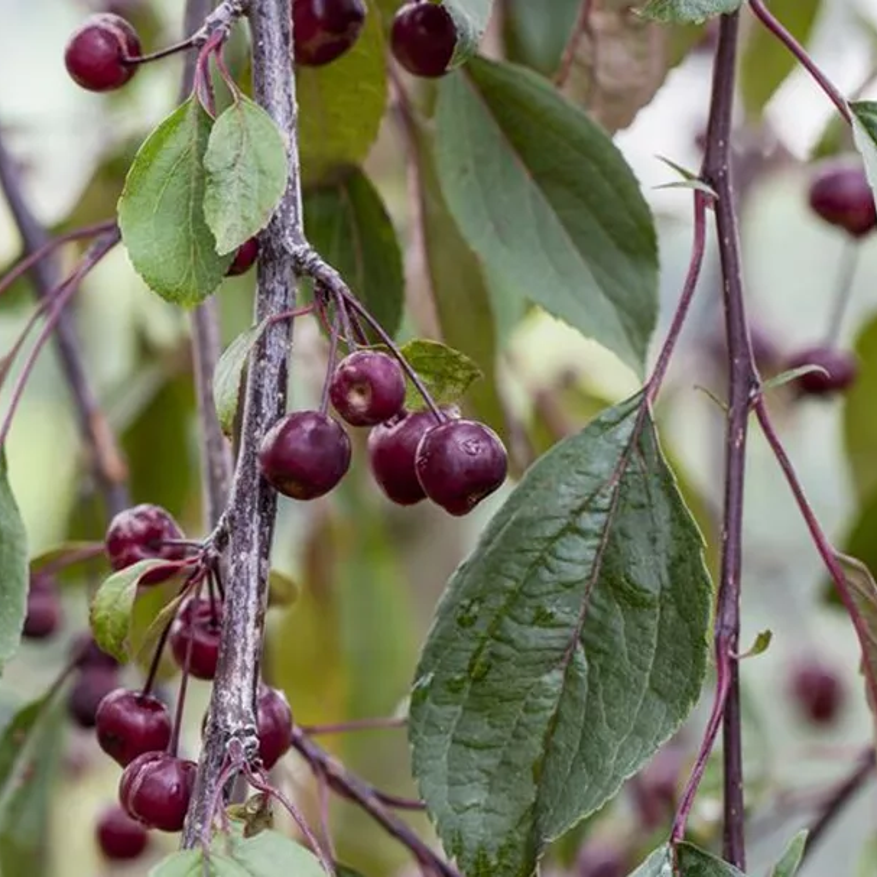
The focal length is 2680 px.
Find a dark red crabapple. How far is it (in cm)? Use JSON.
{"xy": [460, 464], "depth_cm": 36.1}
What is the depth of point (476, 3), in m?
0.384
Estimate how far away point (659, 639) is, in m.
0.393
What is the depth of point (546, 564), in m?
0.401
